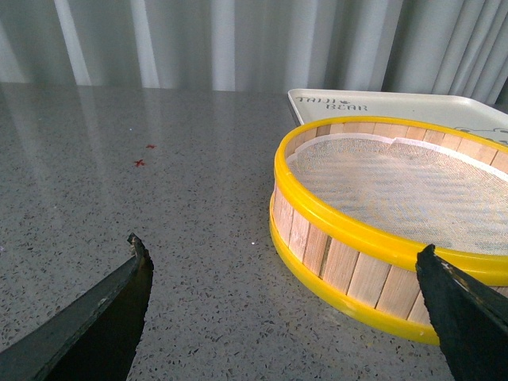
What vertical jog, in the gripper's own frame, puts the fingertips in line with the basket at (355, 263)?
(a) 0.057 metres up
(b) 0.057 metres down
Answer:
(b)
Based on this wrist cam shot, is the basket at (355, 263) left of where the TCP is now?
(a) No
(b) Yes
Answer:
(a)
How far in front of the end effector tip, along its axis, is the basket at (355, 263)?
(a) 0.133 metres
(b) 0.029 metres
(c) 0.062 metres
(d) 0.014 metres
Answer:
(c)
